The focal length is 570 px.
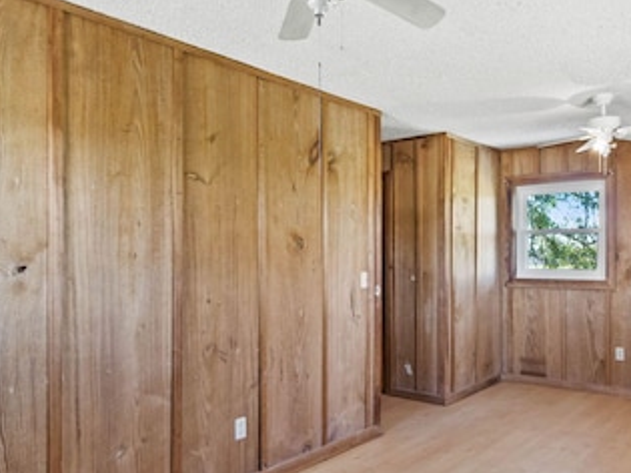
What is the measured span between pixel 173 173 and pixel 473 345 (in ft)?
11.4

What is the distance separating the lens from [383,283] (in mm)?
5581

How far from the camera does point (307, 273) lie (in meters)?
3.69

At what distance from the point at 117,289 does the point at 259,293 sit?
0.84m

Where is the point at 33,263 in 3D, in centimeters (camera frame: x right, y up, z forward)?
(-113, -13, 257)

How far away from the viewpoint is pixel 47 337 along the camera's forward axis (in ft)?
8.44

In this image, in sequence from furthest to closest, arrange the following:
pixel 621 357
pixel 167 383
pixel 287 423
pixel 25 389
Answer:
pixel 621 357 > pixel 287 423 > pixel 167 383 > pixel 25 389

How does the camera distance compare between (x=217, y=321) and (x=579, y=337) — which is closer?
(x=217, y=321)

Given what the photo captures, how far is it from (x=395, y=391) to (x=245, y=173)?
294 cm

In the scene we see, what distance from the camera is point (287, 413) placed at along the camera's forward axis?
11.4ft

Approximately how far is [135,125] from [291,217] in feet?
3.44

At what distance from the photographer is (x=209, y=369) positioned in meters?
3.12

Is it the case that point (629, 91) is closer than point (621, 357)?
Yes

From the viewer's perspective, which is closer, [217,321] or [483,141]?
[217,321]

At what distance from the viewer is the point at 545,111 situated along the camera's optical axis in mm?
4152

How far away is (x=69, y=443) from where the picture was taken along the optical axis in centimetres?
260

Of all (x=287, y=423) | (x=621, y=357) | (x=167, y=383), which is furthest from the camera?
(x=621, y=357)

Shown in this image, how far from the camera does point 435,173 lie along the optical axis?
517 centimetres

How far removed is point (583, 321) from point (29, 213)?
458cm

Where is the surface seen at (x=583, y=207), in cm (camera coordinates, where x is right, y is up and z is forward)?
(263, 29, 525)

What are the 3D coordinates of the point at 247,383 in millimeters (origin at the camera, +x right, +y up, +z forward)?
(-372, -854, 3292)

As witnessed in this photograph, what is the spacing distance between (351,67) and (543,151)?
9.64ft

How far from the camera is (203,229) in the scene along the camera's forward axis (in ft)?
10.4
